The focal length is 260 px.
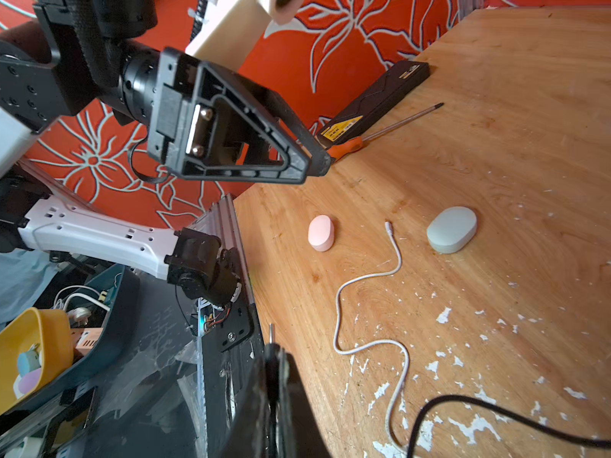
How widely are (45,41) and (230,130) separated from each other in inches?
6.95

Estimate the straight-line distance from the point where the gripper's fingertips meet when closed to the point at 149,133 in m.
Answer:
0.148

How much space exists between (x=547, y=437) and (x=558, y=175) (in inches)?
10.46

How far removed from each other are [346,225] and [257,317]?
21.0cm

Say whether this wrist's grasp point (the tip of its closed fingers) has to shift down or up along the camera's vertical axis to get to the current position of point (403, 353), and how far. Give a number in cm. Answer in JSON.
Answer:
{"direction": "down", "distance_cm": 8.3}

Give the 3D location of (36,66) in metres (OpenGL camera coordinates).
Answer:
(-0.209, 0.118, -0.171)

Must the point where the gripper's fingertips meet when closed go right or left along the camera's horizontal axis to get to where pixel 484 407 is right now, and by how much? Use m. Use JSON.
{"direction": "right", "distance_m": 0.171}

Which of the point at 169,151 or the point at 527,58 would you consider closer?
the point at 169,151

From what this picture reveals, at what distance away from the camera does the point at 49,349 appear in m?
0.470

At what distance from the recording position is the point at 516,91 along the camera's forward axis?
17.63 inches

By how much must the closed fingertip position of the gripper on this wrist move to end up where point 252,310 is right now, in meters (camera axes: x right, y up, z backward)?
(-0.083, -0.083, -0.345)

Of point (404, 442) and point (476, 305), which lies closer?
point (404, 442)

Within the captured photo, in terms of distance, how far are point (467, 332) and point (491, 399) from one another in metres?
0.056

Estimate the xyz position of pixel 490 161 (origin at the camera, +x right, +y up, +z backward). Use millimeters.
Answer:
(257, 90, -399)

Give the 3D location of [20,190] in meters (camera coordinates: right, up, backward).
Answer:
(-0.376, 0.047, -0.291)

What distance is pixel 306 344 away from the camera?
14.36 inches

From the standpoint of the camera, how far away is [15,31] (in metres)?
0.168

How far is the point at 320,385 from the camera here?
12.90 inches

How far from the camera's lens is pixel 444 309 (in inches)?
12.53

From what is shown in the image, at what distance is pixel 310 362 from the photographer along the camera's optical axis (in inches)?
13.73

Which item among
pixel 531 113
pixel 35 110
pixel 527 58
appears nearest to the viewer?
pixel 35 110

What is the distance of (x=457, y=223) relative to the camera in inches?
13.47

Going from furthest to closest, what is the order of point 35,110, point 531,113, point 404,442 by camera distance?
point 531,113
point 404,442
point 35,110

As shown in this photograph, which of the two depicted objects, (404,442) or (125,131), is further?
(125,131)

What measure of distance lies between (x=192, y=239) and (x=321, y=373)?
0.262 meters

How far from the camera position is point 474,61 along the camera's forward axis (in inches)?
21.02

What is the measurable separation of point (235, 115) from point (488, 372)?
0.314 meters
